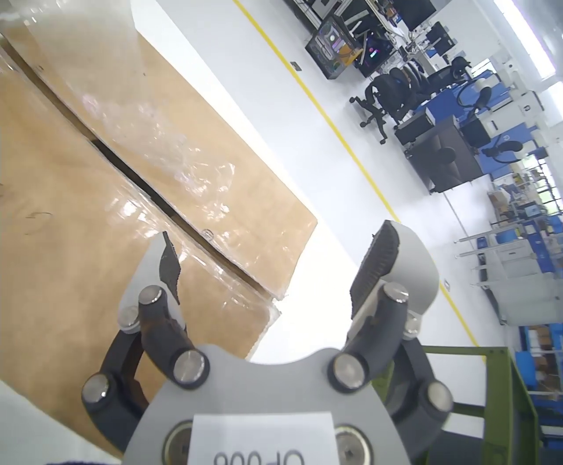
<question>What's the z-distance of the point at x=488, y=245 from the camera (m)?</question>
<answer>2.903 metres or so.</answer>
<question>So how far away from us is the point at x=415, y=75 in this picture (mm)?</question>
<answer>Somewhere near 2147 millimetres.</answer>
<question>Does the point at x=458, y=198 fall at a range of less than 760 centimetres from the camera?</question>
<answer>Yes.</answer>
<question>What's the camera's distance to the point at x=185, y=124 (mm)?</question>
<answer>Roughly 195 millimetres.</answer>
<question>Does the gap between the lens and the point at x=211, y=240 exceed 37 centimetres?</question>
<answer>No.</answer>
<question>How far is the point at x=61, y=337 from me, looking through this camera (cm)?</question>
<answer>Somewhere near 10.2 centimetres.</answer>
